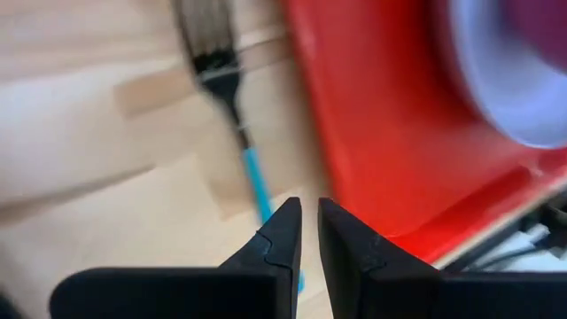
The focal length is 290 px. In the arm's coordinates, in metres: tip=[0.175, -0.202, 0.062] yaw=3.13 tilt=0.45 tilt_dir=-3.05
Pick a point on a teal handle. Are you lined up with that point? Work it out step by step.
Teal handle: at (251, 155)
Going straight down, the gripper lands at: (250, 161)
Offset right in the picture ≈ 0.000 m
Offset up in the picture ≈ 0.004 m
Picture right, in the arm's axes = (cos(yaw), sin(yaw)) = (cos(3.13), sin(3.13)) = (-1.000, 0.012)
Picture up, in the arm's axes = (-sin(yaw), cos(yaw)) = (-0.012, -1.000)
Move = offset right × picture right + offset up × picture up = 0.000 × (-1.000, 0.012) + 0.004 × (-0.012, -1.000) = (0.000, -0.004) m
Target = tip + move = (0.175, -0.202) + (0.000, -0.004) = (0.175, -0.206) m
Distance to move = √(0.000² + (-0.004)²) = 0.004 m
Lined up (within 0.02 m)? 0.004 < 0.02, so yes
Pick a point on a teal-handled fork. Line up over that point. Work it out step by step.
Teal-handled fork: at (201, 14)
Going straight down, the gripper lands at: (250, 161)
Offset right in the picture ≈ -0.022 m
Offset up in the picture ≈ 0.079 m
Picture right, in the arm's axes = (cos(yaw), sin(yaw)) = (cos(3.13), sin(3.13)) = (-1.000, 0.012)
Picture up, in the arm's axes = (-sin(yaw), cos(yaw)) = (-0.012, -1.000)
Move = offset right × picture right + offset up × picture up = -0.022 × (-1.000, 0.012) + 0.079 × (-0.012, -1.000) = (0.021, -0.079) m
Target = tip + move = (0.175, -0.202) + (0.021, -0.079) = (0.196, -0.281) m
Distance to move = √(0.021² + (-0.079)²) = 0.082 m
Lined up already (within 0.02 m)? 0.082 ≥ 0.02, so no
